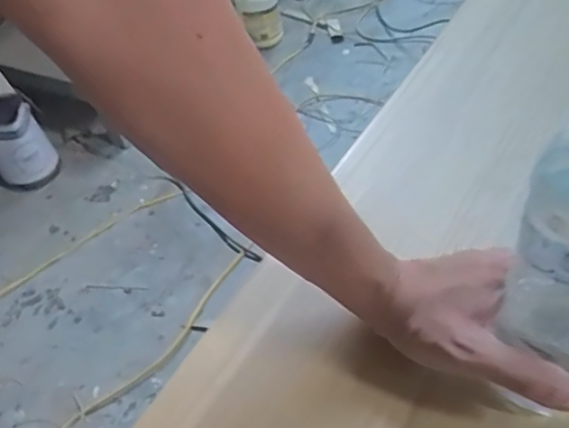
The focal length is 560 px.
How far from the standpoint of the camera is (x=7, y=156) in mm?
1528

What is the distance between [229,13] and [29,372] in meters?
1.182

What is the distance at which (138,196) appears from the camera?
162.6 cm

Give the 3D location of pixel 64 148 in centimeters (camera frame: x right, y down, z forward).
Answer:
(-69.1, -20.3, 177.1)

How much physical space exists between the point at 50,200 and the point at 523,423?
1.540 metres

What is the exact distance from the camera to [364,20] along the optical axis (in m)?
2.000

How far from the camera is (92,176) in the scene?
1662mm

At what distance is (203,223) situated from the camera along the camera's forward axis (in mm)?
1461

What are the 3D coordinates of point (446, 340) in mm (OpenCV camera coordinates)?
(94, 73, 316)

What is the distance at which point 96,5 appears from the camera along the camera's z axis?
0.263 m

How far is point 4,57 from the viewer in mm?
1823

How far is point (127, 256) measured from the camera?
4.677 ft

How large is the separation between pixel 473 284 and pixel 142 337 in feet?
3.446

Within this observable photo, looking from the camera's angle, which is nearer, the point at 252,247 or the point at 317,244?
the point at 317,244

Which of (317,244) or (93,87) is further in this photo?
(317,244)

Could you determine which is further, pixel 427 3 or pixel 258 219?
pixel 427 3

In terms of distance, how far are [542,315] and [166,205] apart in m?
1.312

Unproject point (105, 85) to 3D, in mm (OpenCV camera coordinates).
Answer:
(-89, -64, 281)

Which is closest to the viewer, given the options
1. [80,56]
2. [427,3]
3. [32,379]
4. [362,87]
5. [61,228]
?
[80,56]

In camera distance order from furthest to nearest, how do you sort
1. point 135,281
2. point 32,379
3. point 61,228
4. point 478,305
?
1. point 61,228
2. point 135,281
3. point 32,379
4. point 478,305

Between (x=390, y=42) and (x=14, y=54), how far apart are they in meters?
1.229

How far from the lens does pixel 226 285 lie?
1.355 m

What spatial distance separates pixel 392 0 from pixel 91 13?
6.861 ft
